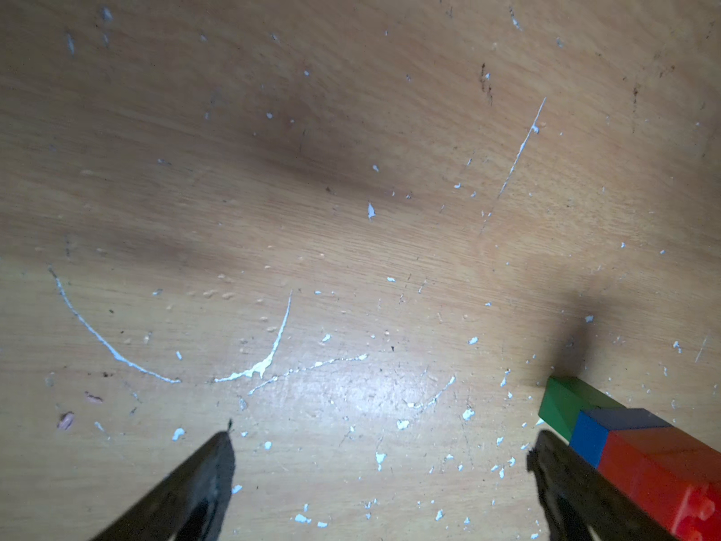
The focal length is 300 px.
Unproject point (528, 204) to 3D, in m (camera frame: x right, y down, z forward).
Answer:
(0.109, -0.040, 0.190)

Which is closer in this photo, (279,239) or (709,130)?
(279,239)

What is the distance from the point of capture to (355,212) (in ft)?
0.537

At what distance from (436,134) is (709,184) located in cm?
24.7

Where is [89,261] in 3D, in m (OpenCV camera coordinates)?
(-0.118, -0.004, 0.139)

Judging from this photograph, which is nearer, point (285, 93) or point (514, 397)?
point (285, 93)

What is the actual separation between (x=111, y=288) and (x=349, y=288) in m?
0.110

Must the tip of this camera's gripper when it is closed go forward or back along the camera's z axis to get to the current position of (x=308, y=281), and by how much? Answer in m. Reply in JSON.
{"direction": "forward", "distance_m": 0.071}

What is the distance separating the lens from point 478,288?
0.193 meters

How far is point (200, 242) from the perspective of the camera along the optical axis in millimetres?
148

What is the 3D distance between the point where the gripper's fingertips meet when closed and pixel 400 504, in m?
0.160

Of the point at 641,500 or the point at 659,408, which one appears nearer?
the point at 641,500

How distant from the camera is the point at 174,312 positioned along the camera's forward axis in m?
0.152

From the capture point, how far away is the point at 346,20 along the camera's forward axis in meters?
0.144

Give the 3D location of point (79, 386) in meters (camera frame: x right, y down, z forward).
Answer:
(-0.131, 0.051, 0.148)

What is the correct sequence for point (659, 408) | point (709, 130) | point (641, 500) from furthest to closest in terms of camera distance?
1. point (659, 408)
2. point (709, 130)
3. point (641, 500)

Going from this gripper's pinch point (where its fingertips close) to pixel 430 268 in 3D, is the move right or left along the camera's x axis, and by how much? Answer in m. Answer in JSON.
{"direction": "right", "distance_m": 0.037}

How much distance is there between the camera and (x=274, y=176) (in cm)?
15.0

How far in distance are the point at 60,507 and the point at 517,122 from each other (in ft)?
1.015

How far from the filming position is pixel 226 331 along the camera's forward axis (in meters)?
0.160

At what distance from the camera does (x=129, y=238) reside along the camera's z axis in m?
0.141

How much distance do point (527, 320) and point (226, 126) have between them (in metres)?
0.213

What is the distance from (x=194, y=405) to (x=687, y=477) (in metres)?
0.249

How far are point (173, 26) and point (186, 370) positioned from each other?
145 millimetres

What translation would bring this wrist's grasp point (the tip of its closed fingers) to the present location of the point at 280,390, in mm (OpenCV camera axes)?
(-50, 12, 79)

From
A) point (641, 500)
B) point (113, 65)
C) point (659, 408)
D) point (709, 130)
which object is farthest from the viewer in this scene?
point (659, 408)

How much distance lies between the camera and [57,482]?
154 millimetres
